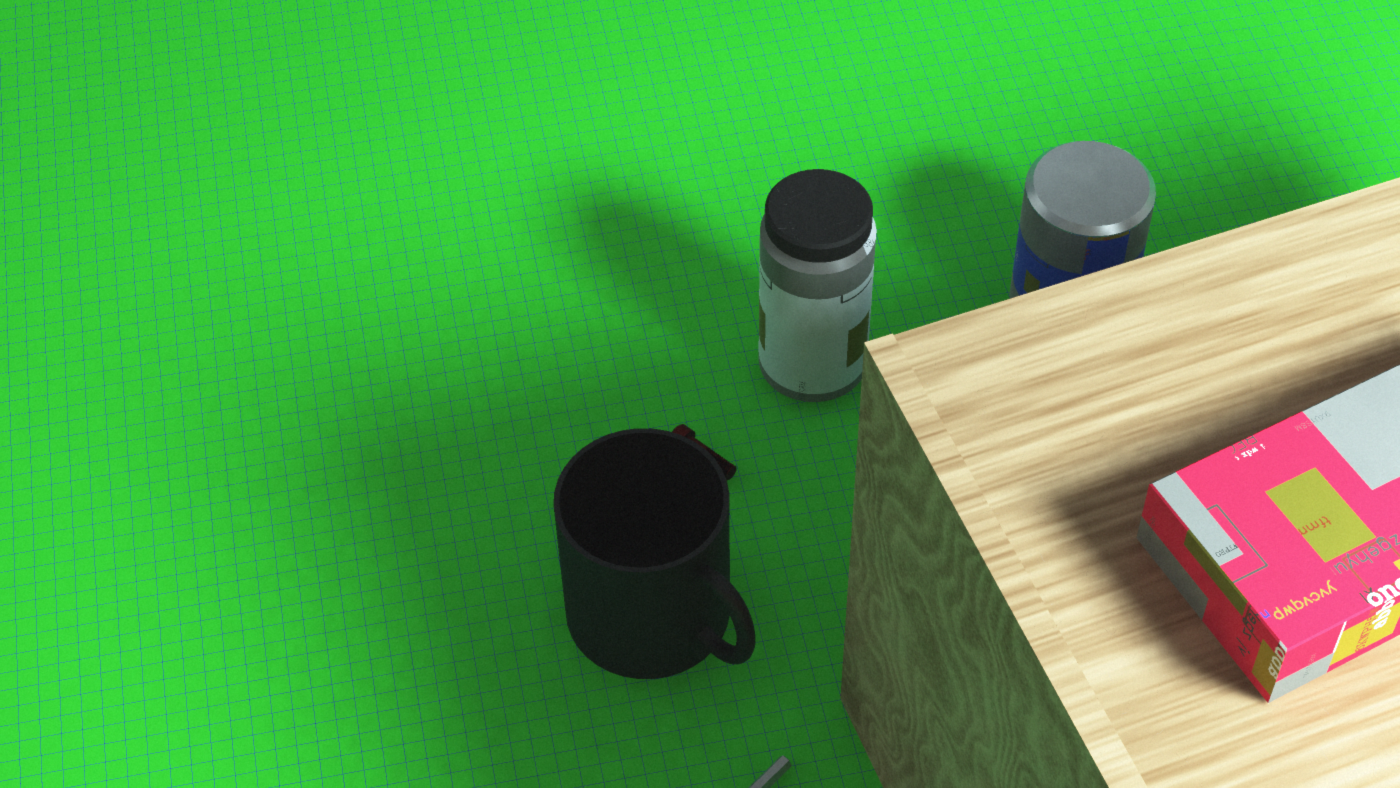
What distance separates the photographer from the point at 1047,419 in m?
0.975

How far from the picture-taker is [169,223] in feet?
4.783

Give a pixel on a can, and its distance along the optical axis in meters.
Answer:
(1081,214), 1.304 meters

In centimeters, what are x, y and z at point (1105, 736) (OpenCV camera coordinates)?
(15.4, 13.0, 88.2)

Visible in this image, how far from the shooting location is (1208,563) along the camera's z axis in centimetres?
88.8

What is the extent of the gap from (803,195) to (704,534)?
0.637 ft

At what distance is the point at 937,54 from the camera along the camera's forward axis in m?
1.541

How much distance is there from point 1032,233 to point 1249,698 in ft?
1.587

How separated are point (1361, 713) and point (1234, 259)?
0.757ft

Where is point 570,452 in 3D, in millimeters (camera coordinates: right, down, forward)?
(-75, 34, 1344)

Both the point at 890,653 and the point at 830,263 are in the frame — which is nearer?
the point at 890,653

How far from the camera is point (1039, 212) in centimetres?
131.0

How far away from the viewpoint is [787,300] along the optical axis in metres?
1.291

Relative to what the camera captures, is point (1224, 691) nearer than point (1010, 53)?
Yes

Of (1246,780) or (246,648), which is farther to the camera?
(246,648)

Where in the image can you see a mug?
(648, 524)

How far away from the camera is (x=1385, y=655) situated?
90.3 cm

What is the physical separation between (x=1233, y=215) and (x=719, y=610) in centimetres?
44.8

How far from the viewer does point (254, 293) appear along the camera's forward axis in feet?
4.664
